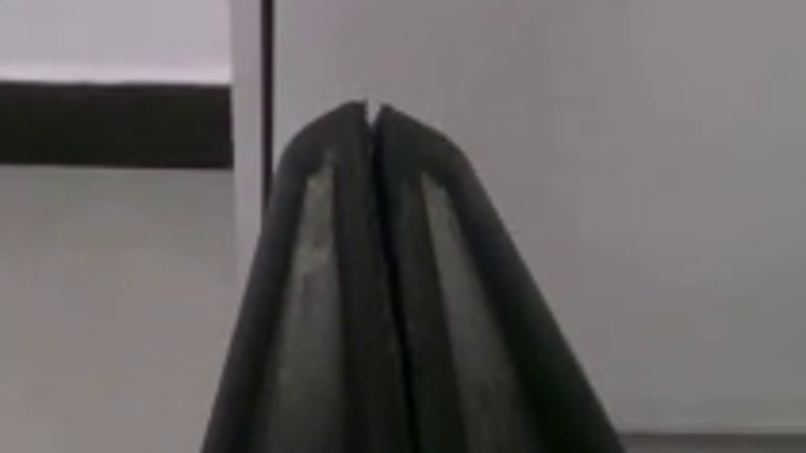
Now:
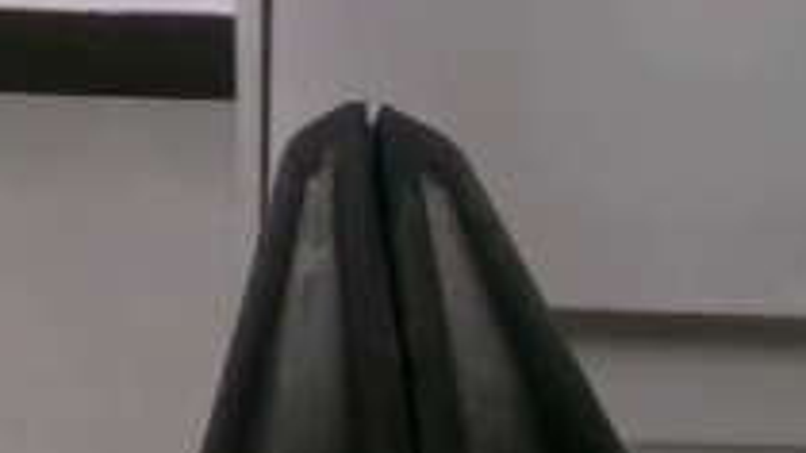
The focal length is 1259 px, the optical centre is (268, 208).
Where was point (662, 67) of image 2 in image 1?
[708, 202]
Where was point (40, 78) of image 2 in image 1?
[31, 153]
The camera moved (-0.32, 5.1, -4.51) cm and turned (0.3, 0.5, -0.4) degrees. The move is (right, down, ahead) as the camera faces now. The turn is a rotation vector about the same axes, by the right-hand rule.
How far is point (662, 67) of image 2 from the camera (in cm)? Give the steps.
Match in image 1: (708, 202)
Lens distortion: small
With the camera's turn undone = (708, 202) rotated by (-0.3, -0.5, 0.4) degrees = (696, 212)
Disparity in y = 212 - 67 = 145 px
Pixels from centre = 212 - 208 = 4 px
Depth = (focal length × move down - pixels from centre × move ahead) / disparity = (1259 × 5.1 - 4 × (-4.51)) / 145 = (6420.9 - (-18.04)) / 145 = 6438.94 / 145 = 44.4 cm
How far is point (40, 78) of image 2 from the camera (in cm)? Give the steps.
Match in image 1: (31, 153)
Lens distortion: small
With the camera's turn undone = (31, 153) rotated by (-0.3, -0.5, 0.4) degrees = (20, 158)
Disparity in y = 158 - 78 = 80 px
Pixels from centre = 158 - 208 = -50 px
Depth = (focal length × move down - pixels from centre × move ahead) / disparity = (1259 × 5.1 - (-50) × (-4.51)) / 80 = (6420.9 - 225.5) / 80 = 6195.4 / 80 = 77.4 cm
